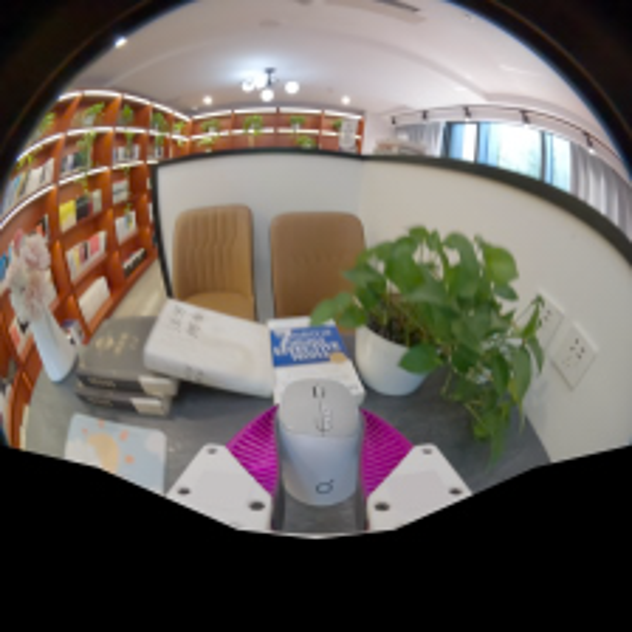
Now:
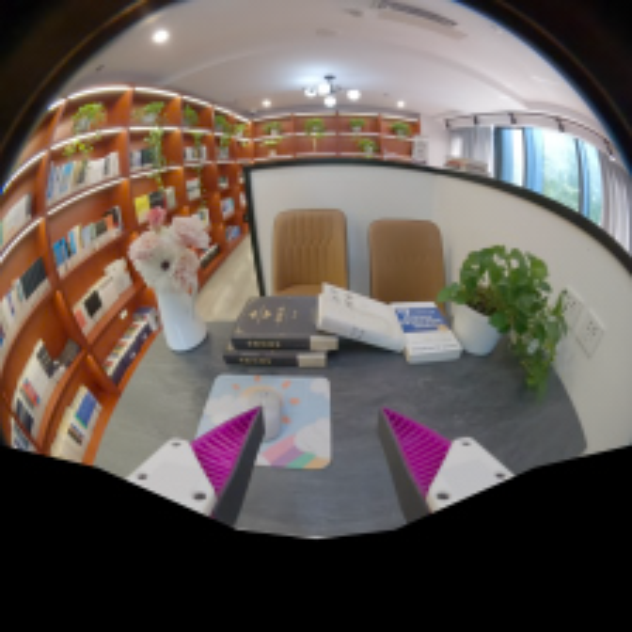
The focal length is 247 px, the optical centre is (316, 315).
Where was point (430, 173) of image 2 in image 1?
[357, 159]
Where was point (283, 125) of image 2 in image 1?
[222, 122]
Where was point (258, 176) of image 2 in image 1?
[165, 173]
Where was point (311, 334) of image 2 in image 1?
[141, 374]
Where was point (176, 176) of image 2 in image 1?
[103, 178]
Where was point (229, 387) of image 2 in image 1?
[80, 431]
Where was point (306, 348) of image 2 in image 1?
[140, 391]
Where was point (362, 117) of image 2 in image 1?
[304, 114]
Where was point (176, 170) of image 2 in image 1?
[103, 173]
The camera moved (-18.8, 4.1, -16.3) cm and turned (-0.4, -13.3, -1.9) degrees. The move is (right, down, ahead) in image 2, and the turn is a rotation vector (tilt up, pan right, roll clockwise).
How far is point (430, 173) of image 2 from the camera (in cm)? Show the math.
Same point in image 1: (357, 159)
Lens distortion: too large to triangulate
Estimated depth: about 118.0 cm
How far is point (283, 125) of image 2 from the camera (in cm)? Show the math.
Same point in image 1: (222, 122)
Lens distortion: too large to triangulate
Estimated depth: about 339.9 cm
